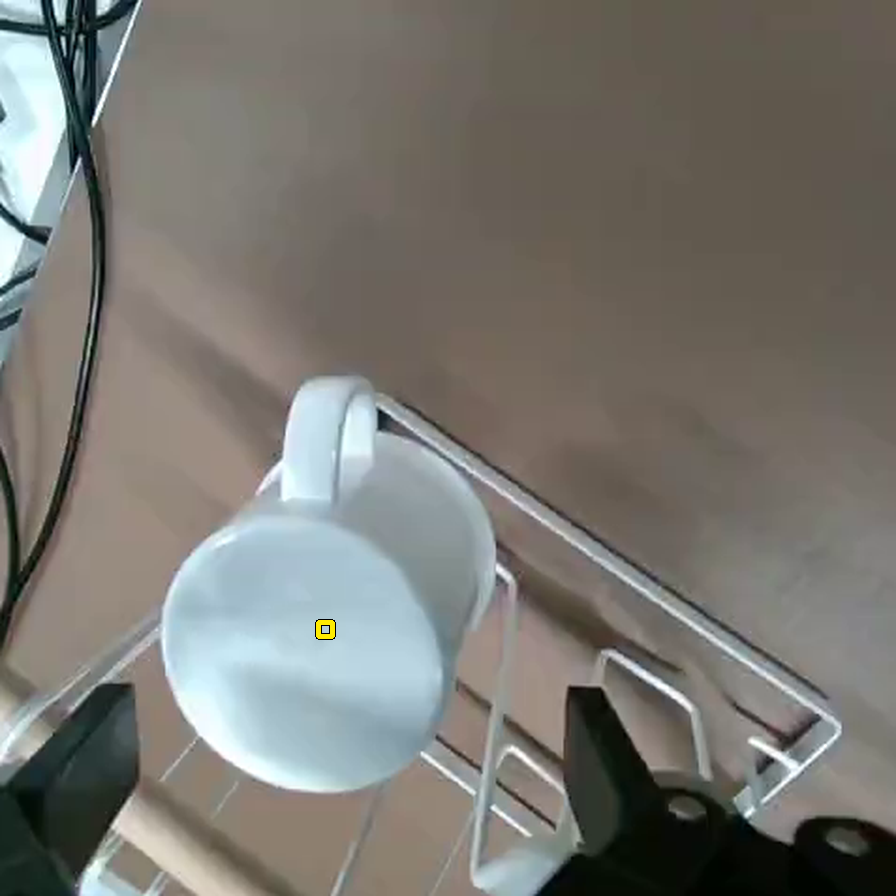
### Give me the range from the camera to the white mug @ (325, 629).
153 millimetres

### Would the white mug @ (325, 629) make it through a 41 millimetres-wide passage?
No

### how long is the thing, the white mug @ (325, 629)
97 millimetres

